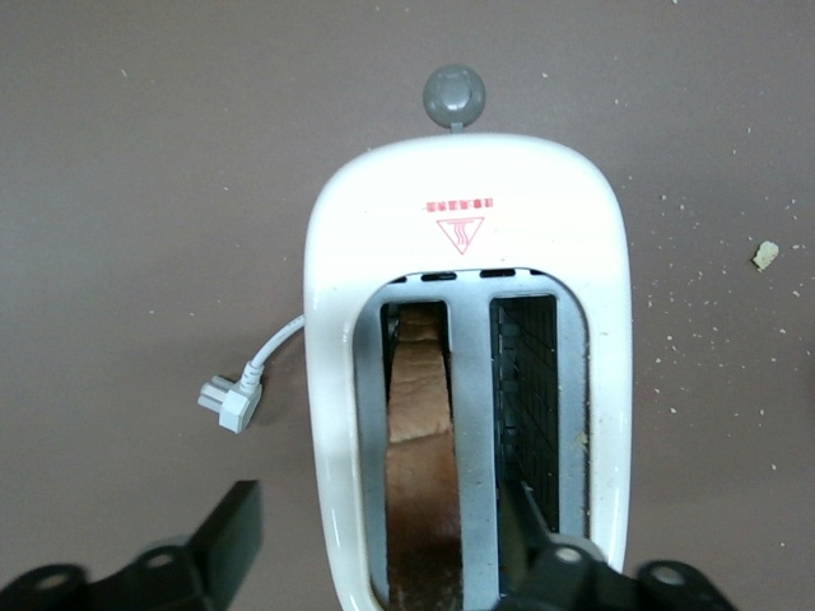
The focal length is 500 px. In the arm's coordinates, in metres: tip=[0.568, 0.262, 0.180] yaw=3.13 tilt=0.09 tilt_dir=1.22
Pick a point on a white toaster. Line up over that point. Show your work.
White toaster: pixel (466, 191)
Where the gripper would land: (387, 455)
Error right in the picture ≈ 0.032 m
Error up in the picture ≈ 0.100 m
Picture right, in the arm's axes = (cos(yaw), sin(yaw)) = (cos(3.13), sin(3.13)) = (-1.000, 0.012)
Picture up, in the arm's axes = (-sin(yaw), cos(yaw)) = (-0.012, -1.000)
Move = error right × picture right + error up × picture up = 0.032 × (-1.000, 0.012) + 0.100 × (-0.012, -1.000) = (-0.033, -0.100) m
New position = tip + move = (0.568, 0.262) + (-0.033, -0.100) = (0.535, 0.162) m
Length of the move = √((-0.033)² + (-0.100)²) = 0.105 m
Lined up to begin with (within 0.02 m)? 0.105 ≥ 0.02, so no
